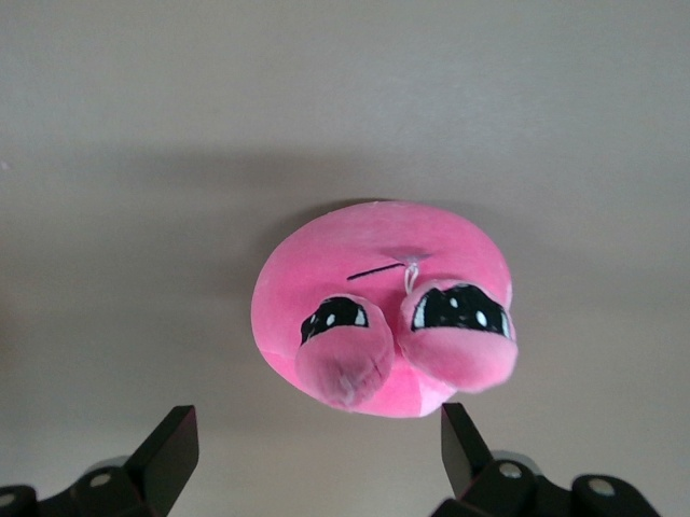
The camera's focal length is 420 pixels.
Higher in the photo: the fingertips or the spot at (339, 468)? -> The fingertips.
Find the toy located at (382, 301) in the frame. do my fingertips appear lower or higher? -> Lower.
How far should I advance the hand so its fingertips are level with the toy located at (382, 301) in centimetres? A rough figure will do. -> 6 cm.
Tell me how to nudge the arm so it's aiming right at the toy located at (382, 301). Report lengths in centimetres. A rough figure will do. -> Right: 3 cm; up: 3 cm.
